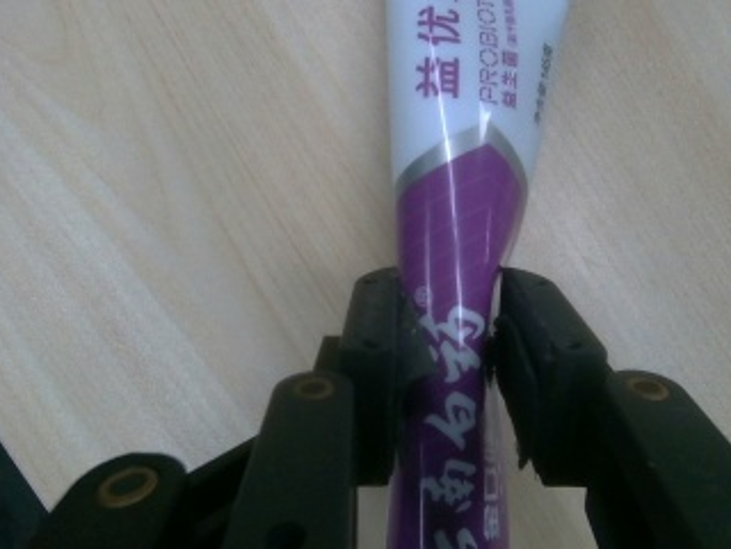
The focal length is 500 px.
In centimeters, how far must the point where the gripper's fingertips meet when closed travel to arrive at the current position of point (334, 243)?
3.2

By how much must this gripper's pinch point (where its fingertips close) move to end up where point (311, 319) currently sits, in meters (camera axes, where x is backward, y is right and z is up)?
(-0.014, -0.031, -0.005)

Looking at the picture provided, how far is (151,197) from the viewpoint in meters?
0.127

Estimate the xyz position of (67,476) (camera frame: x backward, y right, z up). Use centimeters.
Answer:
(-13.1, -7.5, -5.1)

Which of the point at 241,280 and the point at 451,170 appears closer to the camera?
the point at 451,170

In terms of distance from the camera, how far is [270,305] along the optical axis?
126mm

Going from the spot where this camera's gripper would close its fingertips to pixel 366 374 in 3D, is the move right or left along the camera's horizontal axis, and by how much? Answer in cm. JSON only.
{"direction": "left", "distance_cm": 1.7}

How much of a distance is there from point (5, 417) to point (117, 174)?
0.067 m

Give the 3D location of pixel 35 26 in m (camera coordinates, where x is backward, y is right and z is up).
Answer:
(-0.126, -0.080, 0.060)

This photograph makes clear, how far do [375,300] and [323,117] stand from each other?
2.37 inches

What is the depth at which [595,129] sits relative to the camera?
0.392 feet

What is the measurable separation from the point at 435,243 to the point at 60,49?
0.110m

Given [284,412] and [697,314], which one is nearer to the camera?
[284,412]

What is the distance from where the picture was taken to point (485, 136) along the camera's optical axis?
0.258 ft

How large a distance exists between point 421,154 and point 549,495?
0.096m

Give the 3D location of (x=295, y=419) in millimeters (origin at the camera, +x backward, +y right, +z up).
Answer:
(-62, -8, -18)

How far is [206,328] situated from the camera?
0.127 meters

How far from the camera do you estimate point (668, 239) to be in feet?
0.392

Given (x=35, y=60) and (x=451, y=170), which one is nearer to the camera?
(x=451, y=170)

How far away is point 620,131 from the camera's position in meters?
0.119

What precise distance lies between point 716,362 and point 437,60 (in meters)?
0.105

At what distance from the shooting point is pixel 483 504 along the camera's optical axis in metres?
0.076

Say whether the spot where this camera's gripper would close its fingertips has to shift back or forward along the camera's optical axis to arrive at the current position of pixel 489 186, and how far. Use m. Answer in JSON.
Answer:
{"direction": "back", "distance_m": 0.032}

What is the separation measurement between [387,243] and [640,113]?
0.071 m

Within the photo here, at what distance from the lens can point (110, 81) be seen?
126 mm
